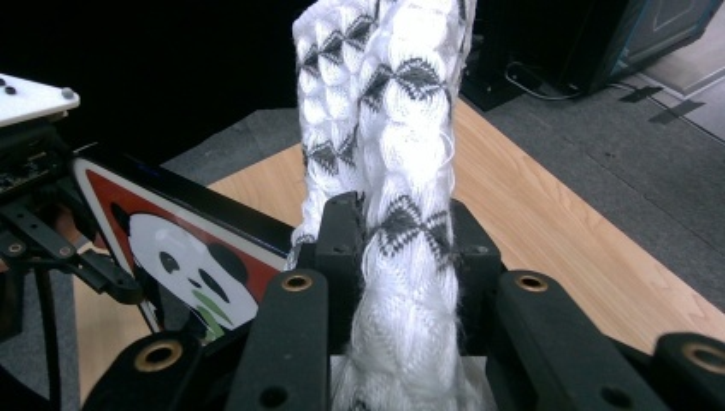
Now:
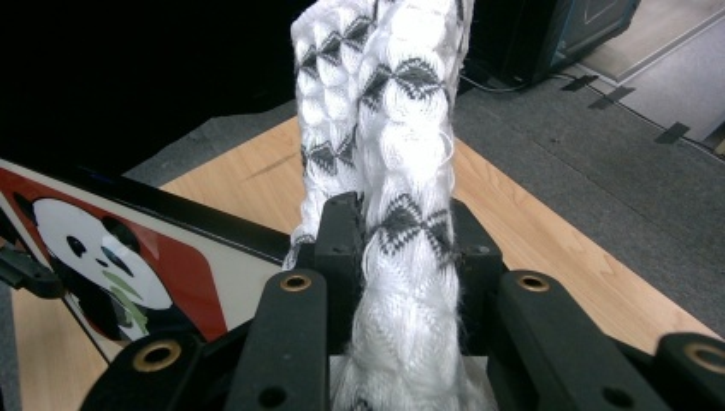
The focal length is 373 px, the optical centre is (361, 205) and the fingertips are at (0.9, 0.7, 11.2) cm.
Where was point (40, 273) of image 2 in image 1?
[122, 279]
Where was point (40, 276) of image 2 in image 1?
[122, 283]
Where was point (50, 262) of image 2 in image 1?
[132, 269]
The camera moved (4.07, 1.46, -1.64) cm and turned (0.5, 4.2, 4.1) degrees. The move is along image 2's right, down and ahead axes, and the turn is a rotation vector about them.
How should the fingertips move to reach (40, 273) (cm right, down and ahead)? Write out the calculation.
Same point in image 1: (122, 279)
Lens distortion: small
Without the rotation = (122, 279) rotated by (-0.5, -4.2, -4.1) degrees = (87, 305)
Shift in x = 87 - 40 = 47 px
Pixels from centre = 87 - 361 = -274 px
Depth = (focal length × move right - pixels from centre × move ahead) / shift = (373 × 4.07 - (-274) × (-1.64)) / 47 = (1518.11 - 449.36) / 47 = 1068.75 / 47 = 22.7 cm
Right of the camera ≈ -19.8 cm
Down from the camera ≈ 4.2 cm
Offset = (right, down, depth) - fingertips = (-19.8, 4.2, 22.7) - (0.9, 0.7, 11.2) = (-20.7, 3.5, 11.5) cm
Would the fingertips close on that exact spot? no
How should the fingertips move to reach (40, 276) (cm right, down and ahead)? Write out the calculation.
Same point in image 1: (122, 283)
Lens distortion: small
Without the rotation = (122, 283) rotated by (-0.5, -4.2, -4.1) degrees = (88, 309)
Shift in x = 88 - 40 = 48 px
Pixels from centre = 88 - 361 = -273 px
Depth = (focal length × move right - pixels from centre × move ahead) / shift = (373 × 4.07 - (-273) × (-1.64)) / 48 = (1518.11 - 447.72) / 48 = 1070.39 / 48 = 22.3 cm
Right of the camera ≈ -19.4 cm
Down from the camera ≈ 4.3 cm
Offset = (right, down, depth) - fingertips = (-19.4, 4.3, 22.3) - (0.9, 0.7, 11.2) = (-20.3, 3.6, 11.1) cm
Would the fingertips close on that exact spot? no
